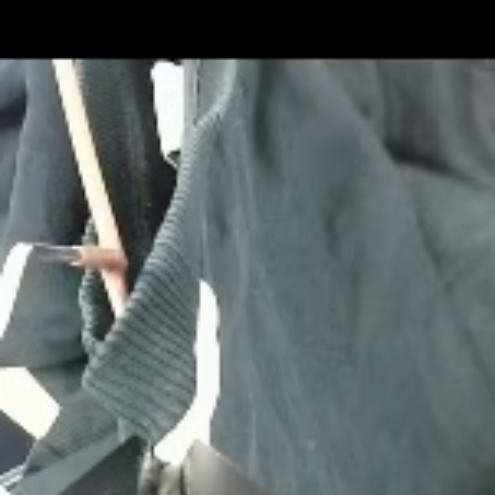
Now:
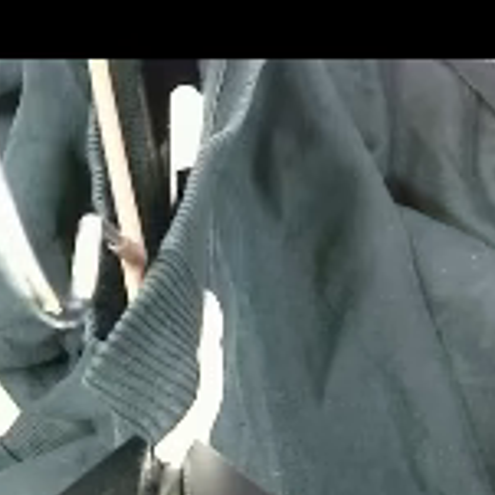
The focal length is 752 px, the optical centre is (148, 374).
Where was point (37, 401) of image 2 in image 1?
[74, 397]
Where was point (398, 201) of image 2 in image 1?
[399, 161]
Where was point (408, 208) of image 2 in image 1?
[409, 166]
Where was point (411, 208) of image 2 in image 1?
[413, 166]
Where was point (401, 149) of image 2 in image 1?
[397, 111]
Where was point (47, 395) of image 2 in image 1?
[82, 388]
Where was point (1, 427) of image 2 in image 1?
[42, 426]
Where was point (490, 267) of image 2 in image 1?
out of view
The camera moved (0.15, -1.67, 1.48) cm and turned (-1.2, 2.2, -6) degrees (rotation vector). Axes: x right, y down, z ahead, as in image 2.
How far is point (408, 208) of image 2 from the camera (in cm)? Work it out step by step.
Match in image 1: (409, 166)
Lens distortion: small
With the camera's turn undone = (409, 166) rotated by (1.2, -2.2, 6) degrees = (399, 179)
Shift in y = 179 - 208 = -29 px
Pixels from centre = 179 - 374 = -195 px
Depth = (focal length · move down - pixels from centre · move ahead) / shift = (752 · (-1.67) - (-195) · 1.48) / (-29) = (-1255.84 - (-288.6)) / (-29) = -967.24 / (-29) = 33.4 cm
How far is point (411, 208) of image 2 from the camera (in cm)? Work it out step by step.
Match in image 1: (413, 166)
Lens distortion: small
With the camera's turn undone = (413, 166) rotated by (1.2, -2.2, 6) degrees = (403, 179)
Shift in y = 179 - 208 = -29 px
Pixels from centre = 179 - 374 = -195 px
Depth = (focal length · move down - pixels from centre · move ahead) / shift = (752 · (-1.67) - (-195) · 1.48) / (-29) = (-1255.84 - (-288.6)) / (-29) = -967.24 / (-29) = 33.4 cm
